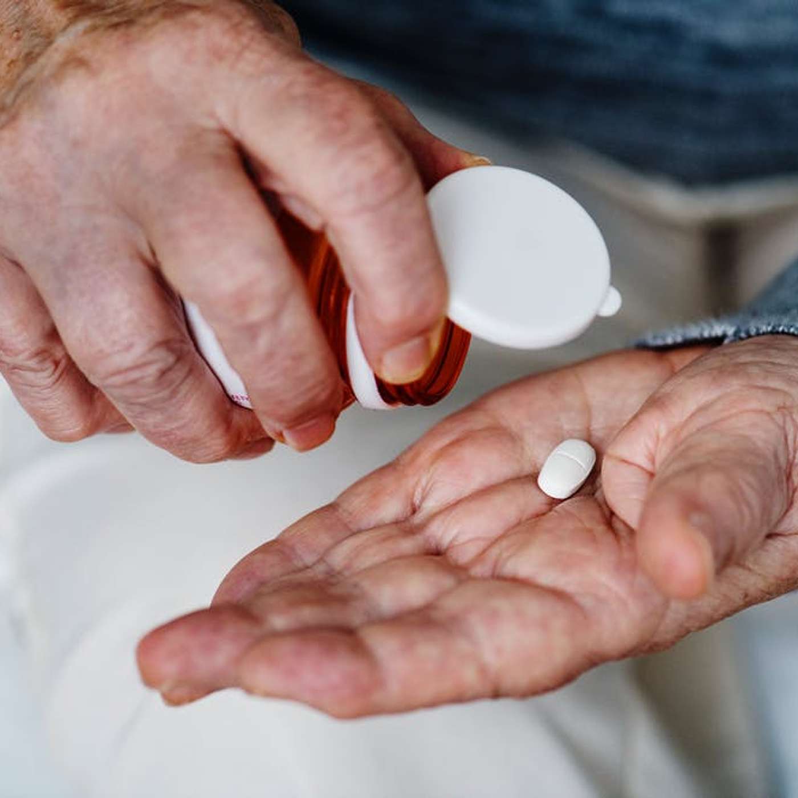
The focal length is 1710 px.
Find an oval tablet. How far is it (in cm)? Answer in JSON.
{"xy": [566, 468], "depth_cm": 33.5}
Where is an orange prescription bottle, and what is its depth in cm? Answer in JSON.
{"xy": [488, 277], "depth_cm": 31.4}
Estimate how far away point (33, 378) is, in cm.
35.3
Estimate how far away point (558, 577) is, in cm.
30.5
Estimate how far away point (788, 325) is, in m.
0.36
